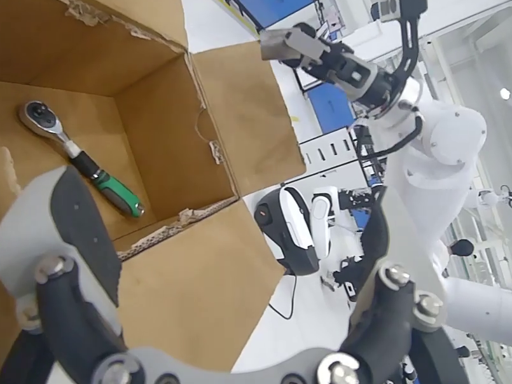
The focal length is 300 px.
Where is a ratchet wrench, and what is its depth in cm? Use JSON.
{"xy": [34, 112], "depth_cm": 33.8}
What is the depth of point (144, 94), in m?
0.468
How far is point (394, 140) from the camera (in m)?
0.415
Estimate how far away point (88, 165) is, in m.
0.388
